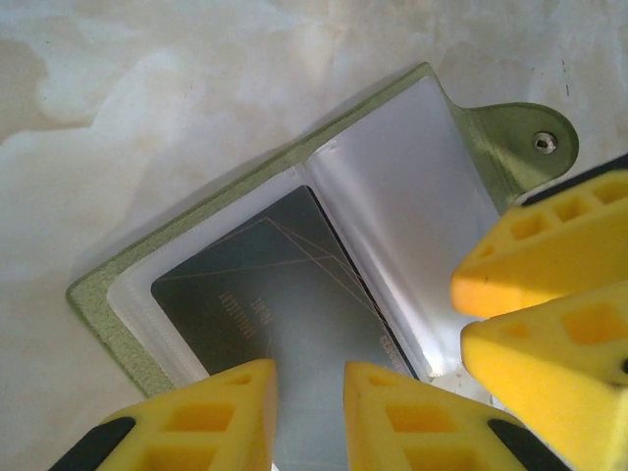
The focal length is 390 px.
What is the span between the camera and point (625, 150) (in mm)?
250

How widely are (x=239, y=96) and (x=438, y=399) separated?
10.2 cm

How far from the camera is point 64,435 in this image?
0.311 feet

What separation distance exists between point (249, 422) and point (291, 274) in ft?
0.196

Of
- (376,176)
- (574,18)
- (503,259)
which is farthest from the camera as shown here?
(574,18)

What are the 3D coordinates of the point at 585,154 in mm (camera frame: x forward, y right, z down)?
(225, 164, -50)

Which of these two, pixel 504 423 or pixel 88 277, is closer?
pixel 504 423

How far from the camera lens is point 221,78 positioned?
0.120 m

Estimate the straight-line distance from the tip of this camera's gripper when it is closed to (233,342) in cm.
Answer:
2.9

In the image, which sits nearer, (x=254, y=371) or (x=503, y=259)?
(x=254, y=371)

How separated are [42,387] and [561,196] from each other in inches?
6.03

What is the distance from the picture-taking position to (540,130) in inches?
6.25

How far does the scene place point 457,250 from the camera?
0.536ft

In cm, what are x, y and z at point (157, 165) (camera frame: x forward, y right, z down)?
(10.9, -4.3, -2.1)

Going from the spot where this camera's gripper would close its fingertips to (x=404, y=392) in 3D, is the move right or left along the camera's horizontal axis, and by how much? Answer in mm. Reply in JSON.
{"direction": "right", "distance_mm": 18}

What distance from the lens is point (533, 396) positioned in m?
0.087

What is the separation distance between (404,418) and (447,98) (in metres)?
0.145

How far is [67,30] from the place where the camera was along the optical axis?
0.100 meters

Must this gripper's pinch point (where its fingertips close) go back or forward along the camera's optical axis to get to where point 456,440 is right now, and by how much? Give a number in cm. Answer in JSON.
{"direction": "back", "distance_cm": 3.5}

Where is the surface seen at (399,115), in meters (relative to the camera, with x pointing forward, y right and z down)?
(0.155, 0.037, -0.050)

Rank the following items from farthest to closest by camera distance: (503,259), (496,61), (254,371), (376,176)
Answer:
(496,61) > (376,176) > (503,259) > (254,371)

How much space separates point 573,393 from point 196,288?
9.2cm

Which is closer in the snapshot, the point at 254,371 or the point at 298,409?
the point at 254,371

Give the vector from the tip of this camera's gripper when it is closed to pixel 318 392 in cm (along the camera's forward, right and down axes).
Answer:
(2.9, 0.3, 1.5)

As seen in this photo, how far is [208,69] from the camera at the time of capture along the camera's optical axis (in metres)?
0.118

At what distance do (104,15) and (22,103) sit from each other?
0.033 metres

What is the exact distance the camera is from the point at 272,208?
119mm
